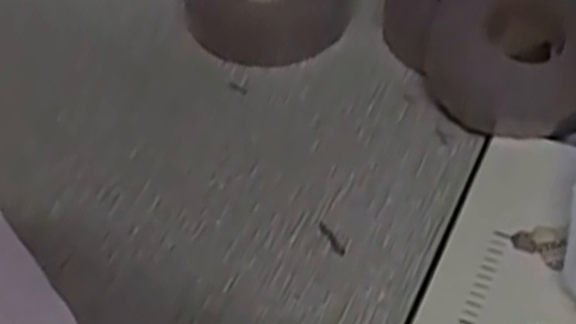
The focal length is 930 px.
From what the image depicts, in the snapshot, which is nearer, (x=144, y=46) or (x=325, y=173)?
(x=325, y=173)

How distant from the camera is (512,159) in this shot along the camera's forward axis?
0.45 m

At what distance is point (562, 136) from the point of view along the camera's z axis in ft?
1.50

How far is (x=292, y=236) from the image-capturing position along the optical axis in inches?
16.84

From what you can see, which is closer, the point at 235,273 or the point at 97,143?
the point at 235,273

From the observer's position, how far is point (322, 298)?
40.6 centimetres

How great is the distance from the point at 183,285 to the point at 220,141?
0.311 feet

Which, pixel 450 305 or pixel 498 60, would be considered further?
pixel 498 60

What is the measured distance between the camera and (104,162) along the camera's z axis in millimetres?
477

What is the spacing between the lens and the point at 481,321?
0.38 m

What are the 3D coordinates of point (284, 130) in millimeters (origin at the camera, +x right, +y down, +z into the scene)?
(-2, -16, 477)

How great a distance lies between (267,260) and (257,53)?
0.439ft

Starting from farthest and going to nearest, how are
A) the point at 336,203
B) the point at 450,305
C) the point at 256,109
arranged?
the point at 256,109 > the point at 336,203 > the point at 450,305

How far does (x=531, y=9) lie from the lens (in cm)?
47.3

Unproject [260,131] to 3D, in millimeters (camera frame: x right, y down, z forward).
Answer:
(-14, -15, 479)

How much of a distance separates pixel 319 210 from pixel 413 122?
0.07 metres

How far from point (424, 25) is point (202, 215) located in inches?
6.17

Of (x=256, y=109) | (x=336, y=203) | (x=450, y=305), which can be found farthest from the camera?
(x=256, y=109)

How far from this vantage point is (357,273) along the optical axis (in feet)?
1.36

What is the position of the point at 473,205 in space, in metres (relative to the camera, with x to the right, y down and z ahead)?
(0.083, 0.020, 0.421)

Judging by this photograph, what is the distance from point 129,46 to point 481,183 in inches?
8.45

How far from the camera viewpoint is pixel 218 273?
418 millimetres

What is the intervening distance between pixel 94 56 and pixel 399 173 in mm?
190
